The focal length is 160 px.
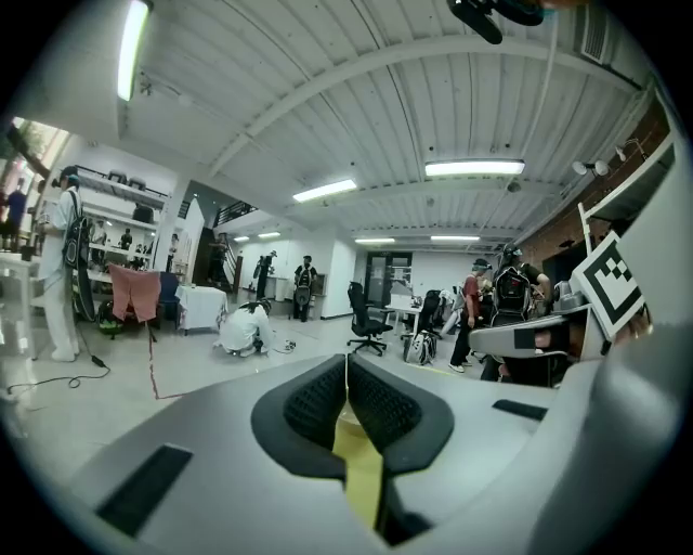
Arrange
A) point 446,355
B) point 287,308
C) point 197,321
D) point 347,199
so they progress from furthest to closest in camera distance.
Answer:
point 287,308 → point 347,199 → point 446,355 → point 197,321

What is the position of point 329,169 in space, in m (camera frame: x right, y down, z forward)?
(-0.284, -1.887, 2.618)

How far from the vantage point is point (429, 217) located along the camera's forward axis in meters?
3.87

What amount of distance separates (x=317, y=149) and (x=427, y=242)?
13.829ft

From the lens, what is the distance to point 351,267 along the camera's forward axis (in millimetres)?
5860

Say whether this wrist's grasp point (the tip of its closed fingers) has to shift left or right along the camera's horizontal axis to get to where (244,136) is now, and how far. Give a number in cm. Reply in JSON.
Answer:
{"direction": "left", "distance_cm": 137.3}

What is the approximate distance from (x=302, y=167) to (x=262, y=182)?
3.807 feet

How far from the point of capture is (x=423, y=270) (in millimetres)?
5141

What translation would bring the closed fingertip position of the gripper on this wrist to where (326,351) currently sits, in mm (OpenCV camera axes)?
(-306, 1127, 2299)

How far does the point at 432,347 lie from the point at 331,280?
130.82 inches

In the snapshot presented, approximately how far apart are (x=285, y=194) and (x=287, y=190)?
0.25 m

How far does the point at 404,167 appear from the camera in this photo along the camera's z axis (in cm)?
231.4

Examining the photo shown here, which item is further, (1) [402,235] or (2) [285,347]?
(1) [402,235]

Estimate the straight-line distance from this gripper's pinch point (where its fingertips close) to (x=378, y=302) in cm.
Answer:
555.1

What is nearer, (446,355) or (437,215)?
(446,355)

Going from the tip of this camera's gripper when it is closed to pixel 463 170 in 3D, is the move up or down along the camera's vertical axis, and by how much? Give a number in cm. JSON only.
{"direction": "up", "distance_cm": 137.6}

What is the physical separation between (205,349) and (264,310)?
973 millimetres

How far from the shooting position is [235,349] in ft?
5.19

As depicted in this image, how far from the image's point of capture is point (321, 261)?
5.06 m

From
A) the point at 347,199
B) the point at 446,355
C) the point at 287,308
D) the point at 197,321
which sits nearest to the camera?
the point at 197,321

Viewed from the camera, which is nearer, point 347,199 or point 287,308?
point 347,199

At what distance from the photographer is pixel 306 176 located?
9.366ft

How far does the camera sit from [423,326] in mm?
3039

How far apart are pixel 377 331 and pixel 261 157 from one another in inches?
138.68

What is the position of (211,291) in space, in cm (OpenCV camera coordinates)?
(-211.1, 24.1, 216.9)

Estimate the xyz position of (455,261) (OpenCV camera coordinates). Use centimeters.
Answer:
(360.0, -46.1, 481.5)

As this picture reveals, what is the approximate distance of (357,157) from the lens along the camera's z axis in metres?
2.26
